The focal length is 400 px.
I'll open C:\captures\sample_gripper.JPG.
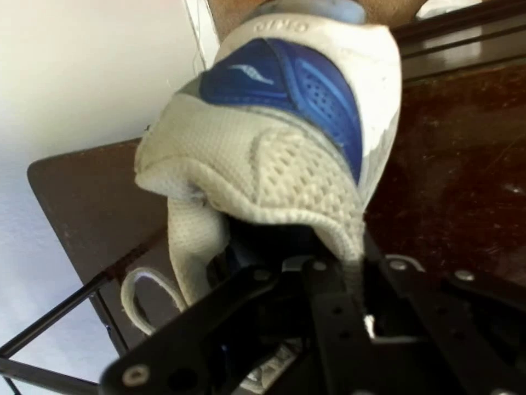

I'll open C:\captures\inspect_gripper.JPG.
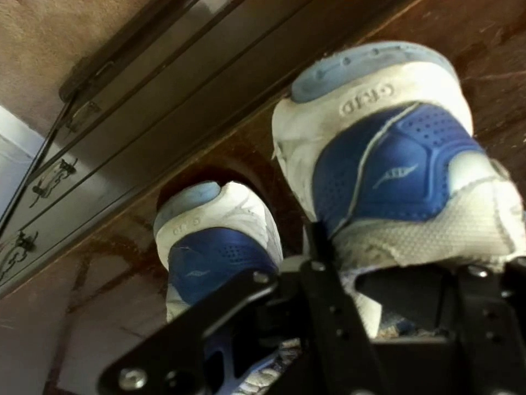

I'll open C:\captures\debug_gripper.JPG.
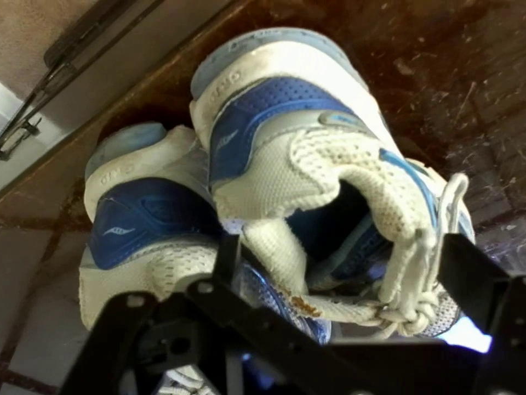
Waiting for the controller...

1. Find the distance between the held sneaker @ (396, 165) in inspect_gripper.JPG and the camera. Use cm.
I'd estimate 12.5 centimetres.
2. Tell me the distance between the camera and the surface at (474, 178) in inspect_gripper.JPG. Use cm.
Around 11.8 centimetres.
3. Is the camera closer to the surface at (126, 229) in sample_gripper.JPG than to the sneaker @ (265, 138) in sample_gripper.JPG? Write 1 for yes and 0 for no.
0
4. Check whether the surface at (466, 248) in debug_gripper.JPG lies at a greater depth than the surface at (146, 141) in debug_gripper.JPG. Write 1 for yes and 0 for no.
0
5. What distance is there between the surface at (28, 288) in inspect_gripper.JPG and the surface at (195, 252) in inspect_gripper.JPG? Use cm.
Looks like 20.1 centimetres.
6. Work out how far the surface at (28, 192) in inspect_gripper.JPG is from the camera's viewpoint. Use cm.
About 63.1 centimetres.
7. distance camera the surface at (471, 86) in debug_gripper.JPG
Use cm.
I'd estimate 23.5 centimetres.
